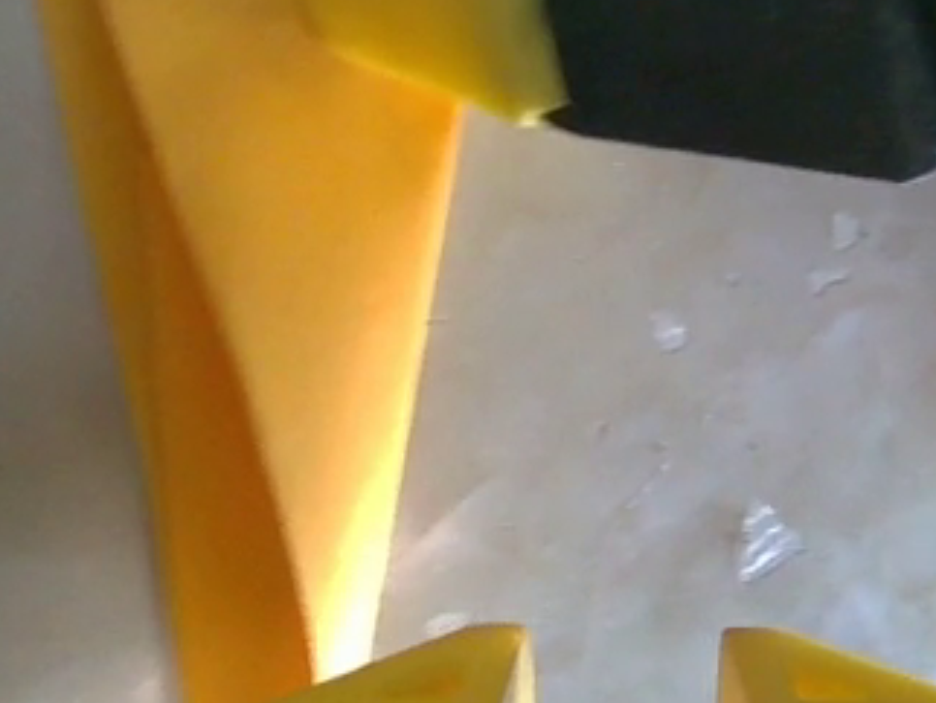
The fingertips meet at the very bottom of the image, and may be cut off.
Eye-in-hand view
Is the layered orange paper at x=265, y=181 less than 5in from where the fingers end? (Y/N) Y.
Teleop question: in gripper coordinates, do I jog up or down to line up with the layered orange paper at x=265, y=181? Up.
